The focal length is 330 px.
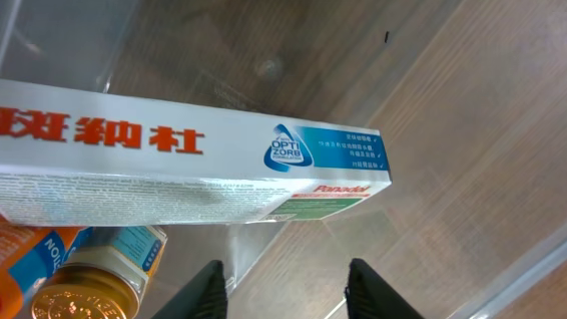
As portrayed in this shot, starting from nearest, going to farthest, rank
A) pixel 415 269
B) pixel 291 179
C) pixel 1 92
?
pixel 1 92 < pixel 291 179 < pixel 415 269

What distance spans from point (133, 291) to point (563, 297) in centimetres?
26.9

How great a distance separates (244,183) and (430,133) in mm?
110

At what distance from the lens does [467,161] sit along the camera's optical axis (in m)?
0.169

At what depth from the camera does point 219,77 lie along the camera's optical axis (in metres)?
0.148

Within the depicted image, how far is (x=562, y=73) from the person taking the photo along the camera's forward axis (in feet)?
0.495

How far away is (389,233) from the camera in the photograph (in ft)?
0.618

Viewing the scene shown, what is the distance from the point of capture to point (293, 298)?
20.8 cm

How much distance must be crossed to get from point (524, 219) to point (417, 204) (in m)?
0.068

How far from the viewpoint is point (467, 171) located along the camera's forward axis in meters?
0.172

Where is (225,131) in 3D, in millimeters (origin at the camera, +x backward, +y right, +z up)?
(-99, -17, 8)

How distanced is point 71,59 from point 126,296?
0.340 ft

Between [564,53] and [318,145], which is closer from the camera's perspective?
[318,145]

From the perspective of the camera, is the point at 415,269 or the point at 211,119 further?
the point at 415,269

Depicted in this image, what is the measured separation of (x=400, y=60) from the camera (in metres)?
0.147

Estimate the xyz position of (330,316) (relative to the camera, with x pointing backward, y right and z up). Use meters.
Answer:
(-0.217, 0.031, -0.105)

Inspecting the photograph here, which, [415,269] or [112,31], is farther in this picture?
[415,269]

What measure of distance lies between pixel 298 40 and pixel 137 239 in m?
0.115

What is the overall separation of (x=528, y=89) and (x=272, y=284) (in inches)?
6.88

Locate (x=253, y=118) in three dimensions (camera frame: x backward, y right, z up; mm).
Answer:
(-105, -9, 13)

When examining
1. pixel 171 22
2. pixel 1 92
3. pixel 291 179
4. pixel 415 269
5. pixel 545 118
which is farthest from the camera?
pixel 415 269

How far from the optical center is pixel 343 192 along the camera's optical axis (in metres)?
0.119

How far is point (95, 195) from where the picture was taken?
0.295 feet
